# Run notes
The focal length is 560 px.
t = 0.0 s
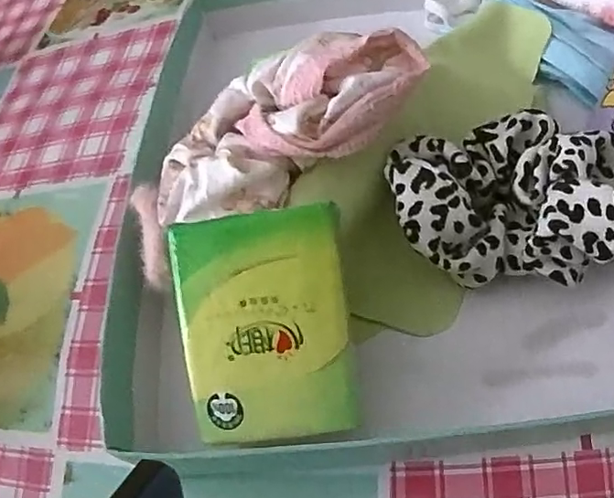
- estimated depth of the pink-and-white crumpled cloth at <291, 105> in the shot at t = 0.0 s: 17 centimetres
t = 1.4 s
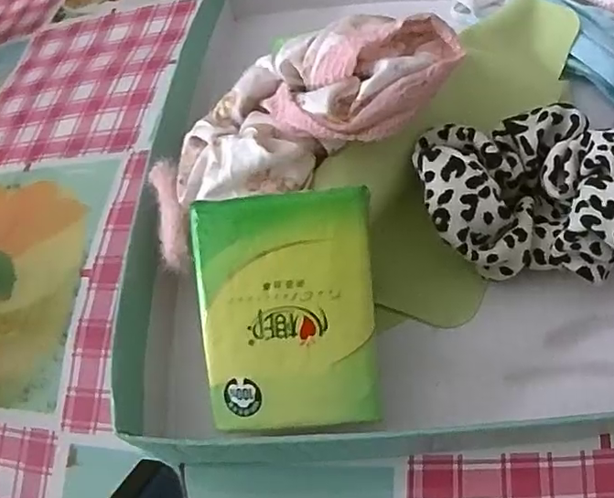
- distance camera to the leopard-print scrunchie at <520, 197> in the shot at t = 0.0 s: 17 centimetres
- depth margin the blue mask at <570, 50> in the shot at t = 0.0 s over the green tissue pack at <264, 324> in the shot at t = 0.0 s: 7 centimetres
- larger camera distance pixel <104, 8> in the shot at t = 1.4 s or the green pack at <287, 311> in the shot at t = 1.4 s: pixel <104, 8> in the shot at t = 1.4 s
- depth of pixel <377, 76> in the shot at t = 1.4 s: 16 centimetres
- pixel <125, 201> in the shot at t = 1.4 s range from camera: 23 centimetres
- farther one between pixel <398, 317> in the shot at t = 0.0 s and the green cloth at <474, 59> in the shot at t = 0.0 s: the green cloth at <474, 59> in the shot at t = 0.0 s
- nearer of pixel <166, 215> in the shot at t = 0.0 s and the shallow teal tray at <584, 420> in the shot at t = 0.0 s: the shallow teal tray at <584, 420> in the shot at t = 0.0 s
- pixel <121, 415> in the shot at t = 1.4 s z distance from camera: 15 centimetres
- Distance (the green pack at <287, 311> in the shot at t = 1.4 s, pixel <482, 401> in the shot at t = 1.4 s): 7 centimetres
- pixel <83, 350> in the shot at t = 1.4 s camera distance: 20 centimetres
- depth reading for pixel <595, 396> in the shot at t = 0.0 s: 16 centimetres
